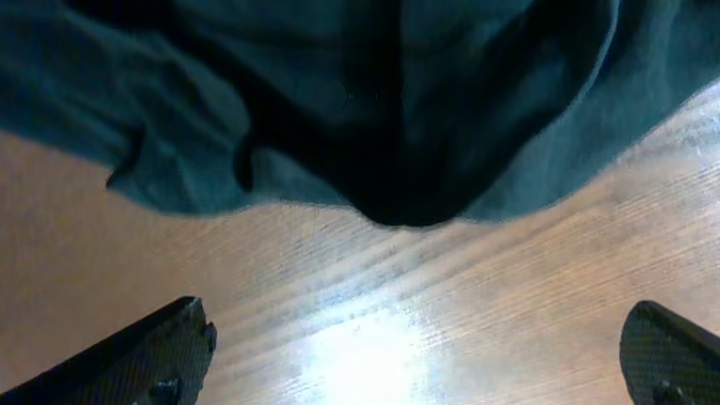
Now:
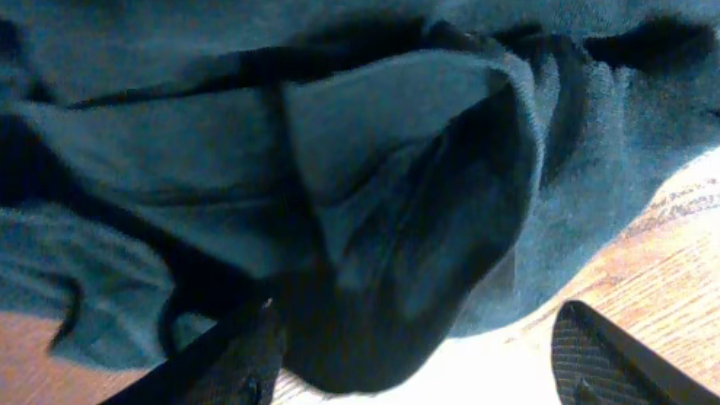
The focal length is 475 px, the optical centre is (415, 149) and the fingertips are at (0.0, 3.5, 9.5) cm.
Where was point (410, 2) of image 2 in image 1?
out of view
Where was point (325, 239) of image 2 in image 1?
[403, 92]
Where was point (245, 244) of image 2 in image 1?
[324, 93]
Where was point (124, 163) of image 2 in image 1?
out of view
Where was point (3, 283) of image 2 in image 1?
[66, 122]
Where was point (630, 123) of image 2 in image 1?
[675, 39]
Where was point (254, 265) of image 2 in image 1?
[328, 115]
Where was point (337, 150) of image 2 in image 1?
[440, 6]
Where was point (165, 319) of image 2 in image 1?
[241, 152]
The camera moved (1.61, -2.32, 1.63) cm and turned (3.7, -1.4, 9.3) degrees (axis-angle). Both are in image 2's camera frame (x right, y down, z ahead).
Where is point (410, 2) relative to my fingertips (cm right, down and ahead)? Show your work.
Same point in image 1: out of view, so can't triangulate
Depth by eye ~ 8.4 cm
Right of the camera = (x - centre x) * depth / focal length = (410 - 415) * 8.4 / 475 = -0.1 cm
Down from the camera = (y - centre y) * depth / focal length = (2 - 149) * 8.4 / 475 = -2.6 cm
Offset = (right, down, depth) - fingertips = (-0.1, -2.6, 8.4) - (0.0, 3.5, 9.5) = (-0.1, -6.1, -1.1) cm
Between the fingers? no
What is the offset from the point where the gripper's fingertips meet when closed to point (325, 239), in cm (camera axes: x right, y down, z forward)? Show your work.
Same point in image 1: (403, 92)
Lens distortion: small
With the camera's turn undone = (403, 92) rotated by (-3.7, 1.4, -9.3) degrees = (408, 125)
Disparity in y = 125 - 239 = -114 px
Pixels from centre = 125 - 149 = -24 px
Depth = (focal length * move down - pixels from centre * move ahead) / disparity = (475 * (-2.32) - (-24) * 1.63) / (-114) = (-1102 - (-39.12)) / (-114) = -1062.88 / (-114) = 9.3 cm
Right of the camera = (x - centre x) * depth / focal length = (325 - 415) * 9.3 / 475 = -1.8 cm
Down from the camera = (y - centre y) * depth / focal length = (239 - 149) * 9.3 / 475 = 1.8 cm
Offset = (right, down, depth) - fingertips = (-1.8, 1.8, 9.3) - (0.0, 3.5, 9.5) = (-1.8, -1.7, -0.2) cm
Between the fingers? maybe
